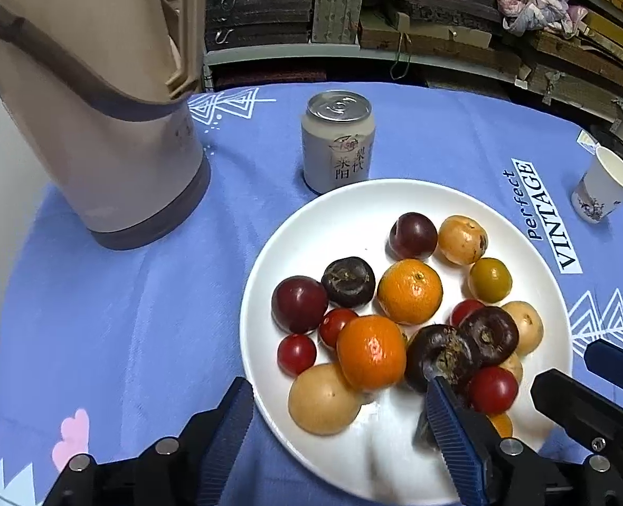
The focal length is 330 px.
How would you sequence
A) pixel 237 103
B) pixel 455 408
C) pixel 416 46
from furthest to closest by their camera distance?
pixel 416 46 > pixel 237 103 > pixel 455 408

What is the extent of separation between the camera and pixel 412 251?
24.2 cm

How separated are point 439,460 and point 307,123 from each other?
27.8 cm

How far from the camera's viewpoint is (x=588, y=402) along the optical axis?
7.3cm

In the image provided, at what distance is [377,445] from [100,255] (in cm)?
31.6

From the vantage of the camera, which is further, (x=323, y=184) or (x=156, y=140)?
(x=323, y=184)

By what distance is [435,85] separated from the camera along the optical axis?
3.657 feet

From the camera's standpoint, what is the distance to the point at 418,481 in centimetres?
16.0

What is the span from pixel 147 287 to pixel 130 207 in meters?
0.074

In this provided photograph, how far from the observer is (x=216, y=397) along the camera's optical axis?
0.214 metres

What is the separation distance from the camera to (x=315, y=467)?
15.7 cm

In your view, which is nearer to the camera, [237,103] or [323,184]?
[323,184]

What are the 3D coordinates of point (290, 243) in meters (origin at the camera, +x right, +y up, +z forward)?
(-0.017, 0.007, 0.252)

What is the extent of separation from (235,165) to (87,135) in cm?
17.8

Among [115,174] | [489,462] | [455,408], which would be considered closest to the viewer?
[489,462]

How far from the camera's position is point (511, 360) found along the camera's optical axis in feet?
0.580

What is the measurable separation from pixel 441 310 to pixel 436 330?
69 millimetres

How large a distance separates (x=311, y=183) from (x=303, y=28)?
3.274 ft

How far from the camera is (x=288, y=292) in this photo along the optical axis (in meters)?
0.210

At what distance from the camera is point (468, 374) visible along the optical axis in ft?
0.539

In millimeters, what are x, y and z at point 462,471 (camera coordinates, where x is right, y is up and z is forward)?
(40, -58, 66)

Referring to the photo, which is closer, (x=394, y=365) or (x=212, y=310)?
(x=394, y=365)

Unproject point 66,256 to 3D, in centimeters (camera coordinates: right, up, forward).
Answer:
(-27.7, 0.8, 29.1)
